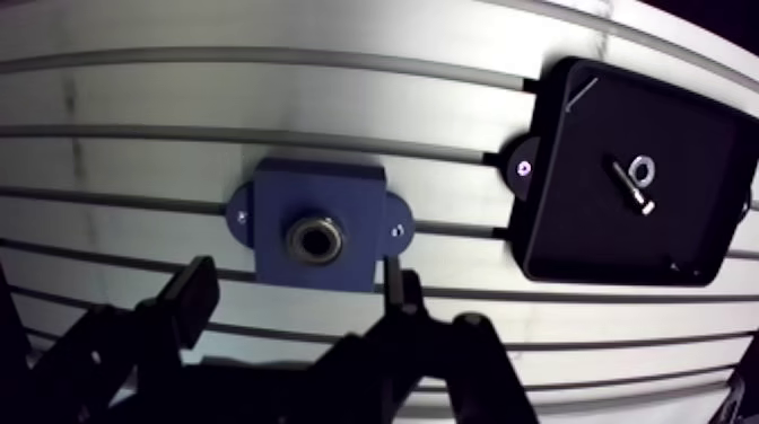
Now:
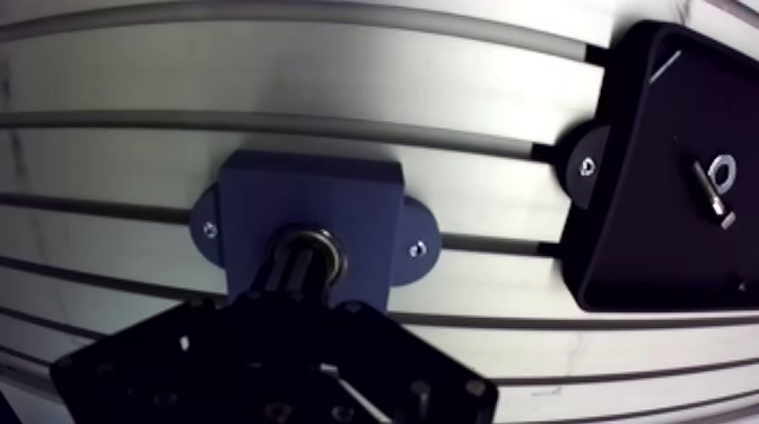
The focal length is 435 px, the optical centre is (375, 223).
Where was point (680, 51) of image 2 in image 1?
[597, 78]
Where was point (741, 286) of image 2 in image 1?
[673, 266]
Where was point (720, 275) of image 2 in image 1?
[653, 257]
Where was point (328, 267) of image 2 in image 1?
[332, 245]
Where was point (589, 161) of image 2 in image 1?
[525, 164]
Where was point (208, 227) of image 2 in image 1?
[241, 215]
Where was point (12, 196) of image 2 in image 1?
[66, 194]
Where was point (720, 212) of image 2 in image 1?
[640, 201]
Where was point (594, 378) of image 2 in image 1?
[550, 346]
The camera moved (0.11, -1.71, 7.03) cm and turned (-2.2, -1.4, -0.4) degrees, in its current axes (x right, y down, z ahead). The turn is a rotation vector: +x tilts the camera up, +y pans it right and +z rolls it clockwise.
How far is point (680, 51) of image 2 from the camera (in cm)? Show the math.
Match in image 1: (597, 78)
Lens distortion: too large to triangulate
Estimated depth ≈ 15.2 cm
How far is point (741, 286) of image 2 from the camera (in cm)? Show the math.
Match in image 1: (673, 266)
Lens distortion: too large to triangulate
Estimated depth ≈ 21.1 cm
